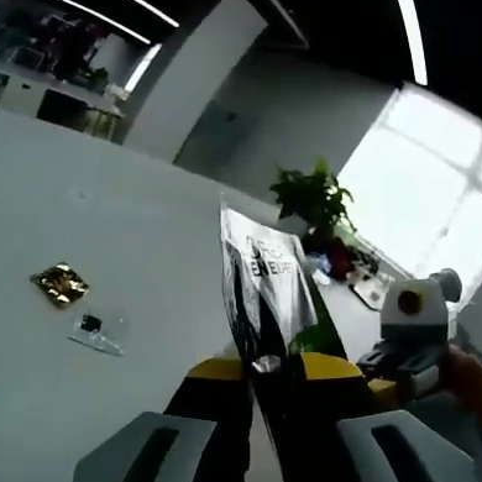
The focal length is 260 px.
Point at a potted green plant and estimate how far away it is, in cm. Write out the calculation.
Pixel: (313, 197)
Opposite edges: (295, 170), (333, 238)
Size in pixels = sqrt((333 - 295)^2 + (238 - 170)^2) = 78 px
Physical size ≈ 33.4 cm
Distance from the camera = focal length * physical size / size in pixels = 260 * 33.4 / 78 = 111.3 cm
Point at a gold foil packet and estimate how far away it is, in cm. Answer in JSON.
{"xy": [58, 282], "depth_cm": 24.1}
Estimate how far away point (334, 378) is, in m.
0.080
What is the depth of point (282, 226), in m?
1.062
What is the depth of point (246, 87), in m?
3.039
